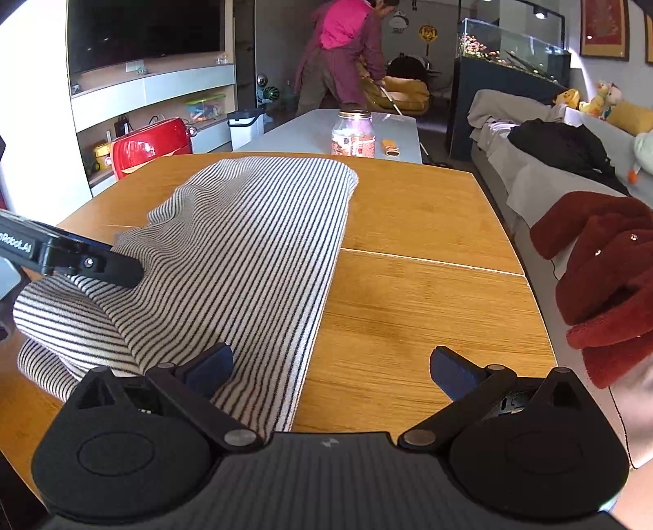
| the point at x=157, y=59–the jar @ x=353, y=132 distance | 75.8 inches |
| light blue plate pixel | Not in frame |
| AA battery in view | No |
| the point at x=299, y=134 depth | 41.7 inches |
